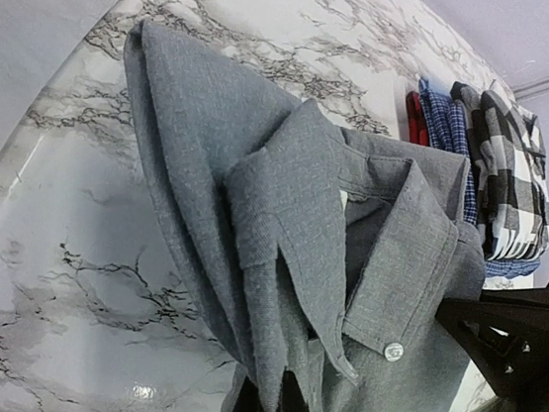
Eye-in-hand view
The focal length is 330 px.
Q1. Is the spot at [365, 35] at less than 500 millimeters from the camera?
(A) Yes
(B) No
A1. A

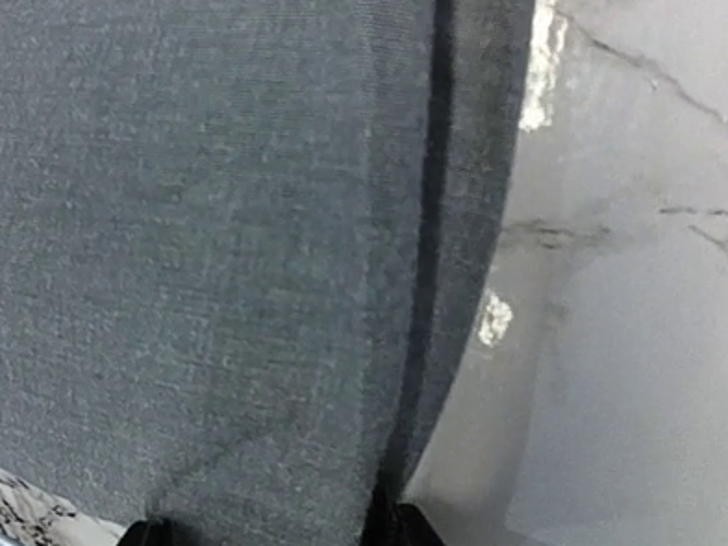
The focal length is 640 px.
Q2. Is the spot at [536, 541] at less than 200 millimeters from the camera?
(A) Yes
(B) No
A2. A

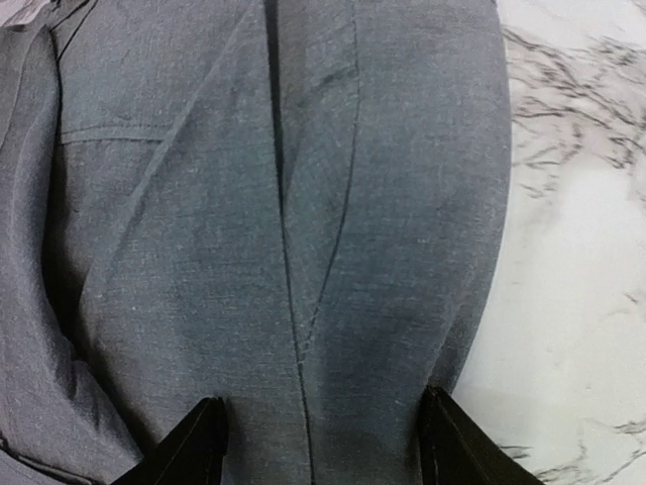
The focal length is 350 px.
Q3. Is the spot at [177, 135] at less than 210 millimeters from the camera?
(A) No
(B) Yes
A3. B

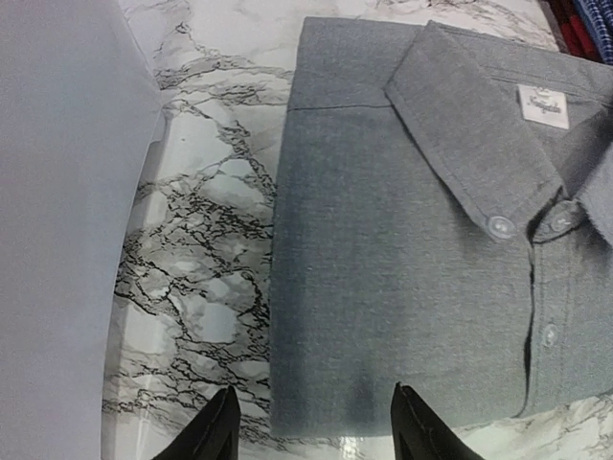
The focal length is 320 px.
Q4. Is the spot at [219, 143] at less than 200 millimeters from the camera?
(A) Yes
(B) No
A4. A

